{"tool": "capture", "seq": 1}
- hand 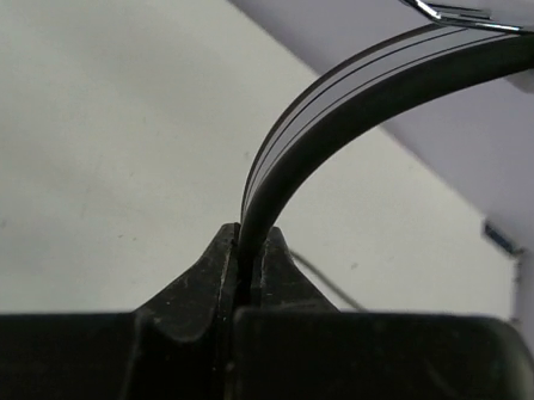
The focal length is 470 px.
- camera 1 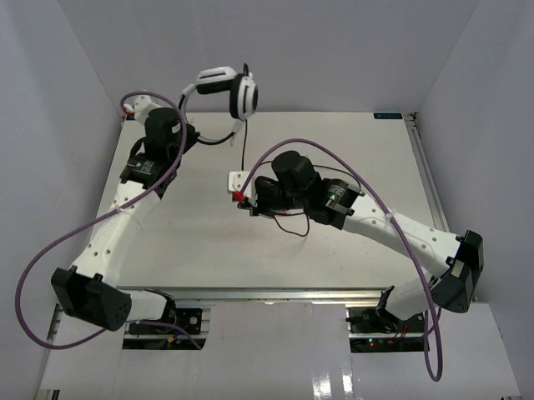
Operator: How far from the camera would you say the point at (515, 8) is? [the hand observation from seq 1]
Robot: 0.095 m
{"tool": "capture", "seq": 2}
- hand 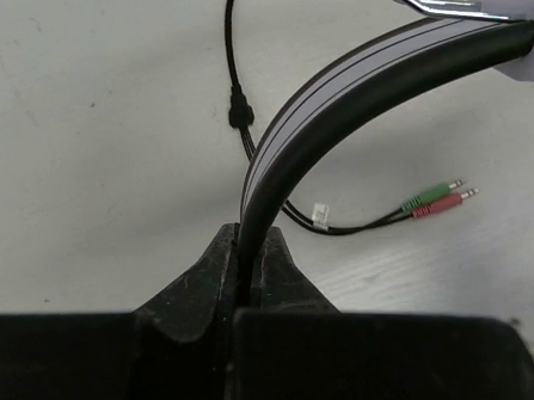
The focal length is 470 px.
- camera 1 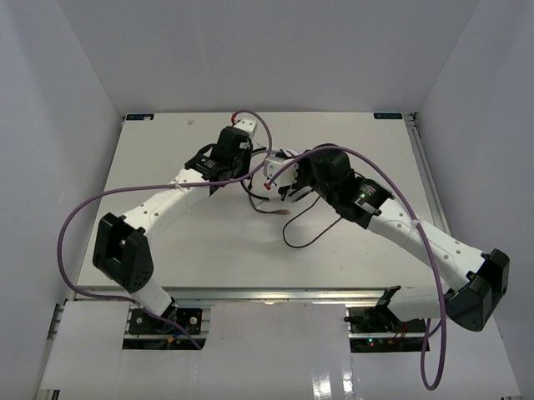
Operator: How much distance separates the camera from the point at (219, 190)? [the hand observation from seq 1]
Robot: 0.506 m
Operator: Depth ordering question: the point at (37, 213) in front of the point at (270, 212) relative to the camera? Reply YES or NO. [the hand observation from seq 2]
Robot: NO
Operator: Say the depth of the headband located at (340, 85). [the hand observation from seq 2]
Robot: 0.104 m
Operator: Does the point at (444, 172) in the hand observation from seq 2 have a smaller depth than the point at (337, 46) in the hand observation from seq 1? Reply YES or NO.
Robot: YES
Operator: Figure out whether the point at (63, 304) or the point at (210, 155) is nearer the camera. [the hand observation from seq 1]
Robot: the point at (63, 304)
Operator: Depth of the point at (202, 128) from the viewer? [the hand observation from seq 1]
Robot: 0.508 m
